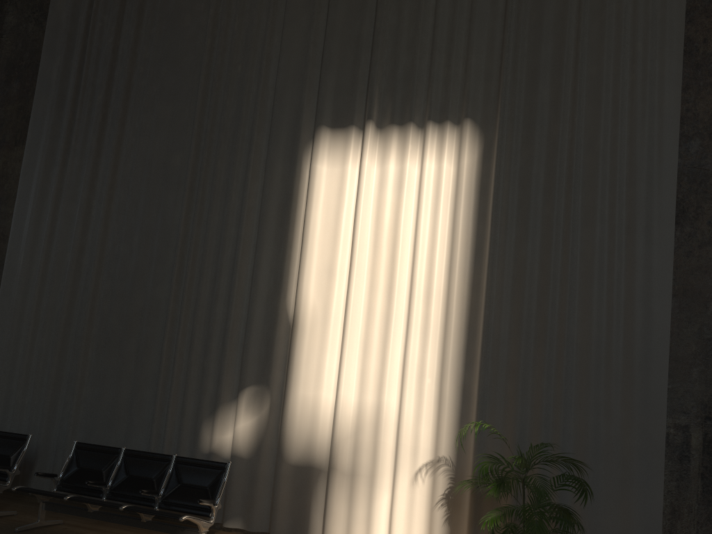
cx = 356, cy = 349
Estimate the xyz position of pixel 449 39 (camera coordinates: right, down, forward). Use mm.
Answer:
(971, -3214, 6342)

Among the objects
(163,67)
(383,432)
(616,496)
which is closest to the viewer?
(616,496)

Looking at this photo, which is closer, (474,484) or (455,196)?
(474,484)

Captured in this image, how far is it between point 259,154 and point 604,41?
3.70m

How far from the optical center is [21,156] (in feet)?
27.0

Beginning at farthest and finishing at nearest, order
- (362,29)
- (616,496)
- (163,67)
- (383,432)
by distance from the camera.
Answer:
(163,67) → (362,29) → (383,432) → (616,496)

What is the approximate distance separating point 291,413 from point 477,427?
2.08m

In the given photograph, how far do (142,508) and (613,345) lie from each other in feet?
14.3

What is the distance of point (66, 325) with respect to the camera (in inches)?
291

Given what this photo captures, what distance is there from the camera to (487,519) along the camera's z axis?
4.69 m

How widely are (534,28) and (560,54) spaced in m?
0.41

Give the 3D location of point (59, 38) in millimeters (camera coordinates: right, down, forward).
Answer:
(-3917, -4108, 8071)

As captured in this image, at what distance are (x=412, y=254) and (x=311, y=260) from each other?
1079 millimetres

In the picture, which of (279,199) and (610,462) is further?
(279,199)

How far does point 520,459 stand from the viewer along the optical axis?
445cm

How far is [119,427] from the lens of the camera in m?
6.99

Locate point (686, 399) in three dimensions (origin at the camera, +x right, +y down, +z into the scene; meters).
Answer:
(2.91, 0.44, 5.37)

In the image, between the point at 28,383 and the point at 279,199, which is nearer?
the point at 279,199

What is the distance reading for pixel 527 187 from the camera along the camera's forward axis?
19.3 feet

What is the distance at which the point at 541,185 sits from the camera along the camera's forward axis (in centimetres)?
586

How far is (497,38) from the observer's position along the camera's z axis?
619 centimetres

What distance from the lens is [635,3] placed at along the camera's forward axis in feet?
19.0

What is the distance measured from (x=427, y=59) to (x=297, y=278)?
268 centimetres
